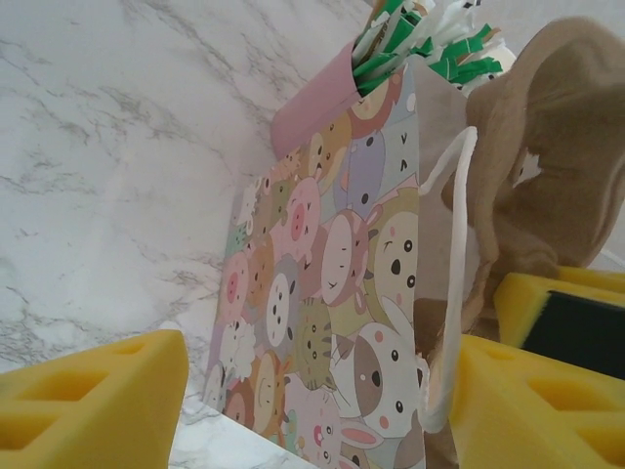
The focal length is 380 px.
Camera-to-spot at pixel (425, 307) range?
[a] 16.2 centimeters
[b] 10.7 centimeters
[c] 37.3 centimeters
[d] 24.6 centimeters
a
From this vantage point, how far off is the spot at pixel (457, 61)?
[a] 112.4 centimeters
[b] 61.5 centimeters
[c] 33.6 centimeters
[d] 18.4 centimeters
c
how far the spot at pixel (39, 60) from the spot at pixel (425, 307)
[a] 27.5 centimeters
[b] 39.3 centimeters
[c] 56.2 centimeters
b
Roughly how far is the spot at pixel (392, 263) from the spot at pixel (508, 281) in the actual scene?
[a] 4.8 centimeters
[b] 7.1 centimeters
a
How far does the spot at pixel (508, 281) lie from the point of view of this shot?
[a] 5.1 centimeters
[b] 2.9 centimeters
[c] 15.9 centimeters
[d] 9.0 centimeters
c
which one closer to camera, the spot at pixel (39, 60) or the spot at pixel (392, 263)?
[a] the spot at pixel (39, 60)
[b] the spot at pixel (392, 263)
b
Guess how far the spot at pixel (32, 234) is from the lens.
[a] 31.4 centimeters
[b] 62.4 centimeters
a
please estimate depth for the spot at pixel (407, 311)
[a] 15.5 centimeters
[b] 10.0 centimeters
[c] 24.2 centimeters
[d] 6.4 centimeters
a
